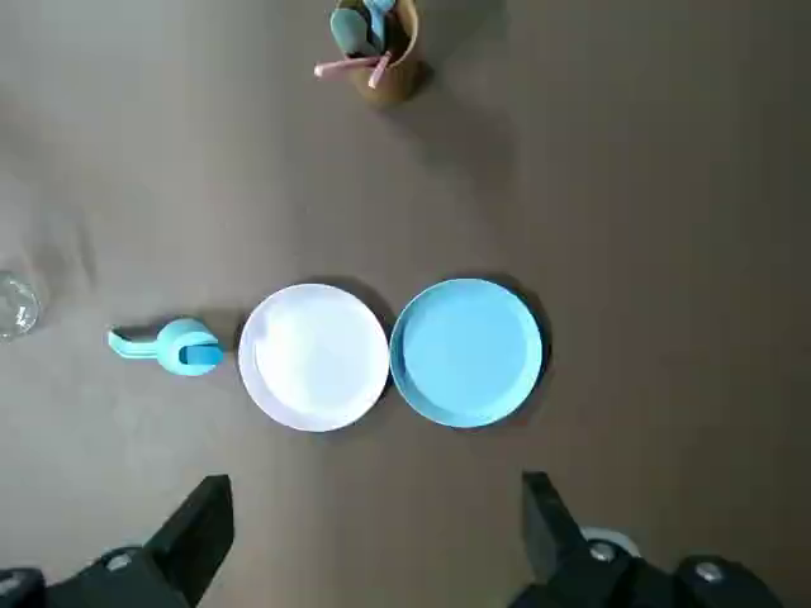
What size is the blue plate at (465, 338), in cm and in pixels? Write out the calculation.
Actual span ≈ 18.2 cm
Edges: (390, 353), (541, 353)
Span in the image = 541 - 390 = 151 px
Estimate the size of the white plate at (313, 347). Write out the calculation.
Actual span ≈ 18.4 cm
Edges: (238, 357), (388, 357)
Span in the image = 388 - 238 = 150 px
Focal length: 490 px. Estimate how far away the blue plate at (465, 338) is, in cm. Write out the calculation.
Distance = focal length * actual span / span in the image = 490 * 18.2 / 151 = 59.1 cm
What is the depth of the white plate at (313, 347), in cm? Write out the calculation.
Distance = focal length * actual span / span in the image = 490 * 18.4 / 150 = 60.1 cm
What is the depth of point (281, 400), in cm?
62.0
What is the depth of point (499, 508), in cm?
63.3
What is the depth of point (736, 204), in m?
0.57
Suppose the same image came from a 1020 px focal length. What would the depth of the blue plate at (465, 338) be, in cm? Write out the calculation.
Distance = focal length * actual span / span in the image = 1020 * 18.2 / 151 = 122.9 cm
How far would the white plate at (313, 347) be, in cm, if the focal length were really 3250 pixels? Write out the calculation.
Distance = focal length * actual span / span in the image = 3250 * 18.4 / 150 = 398.7 cm
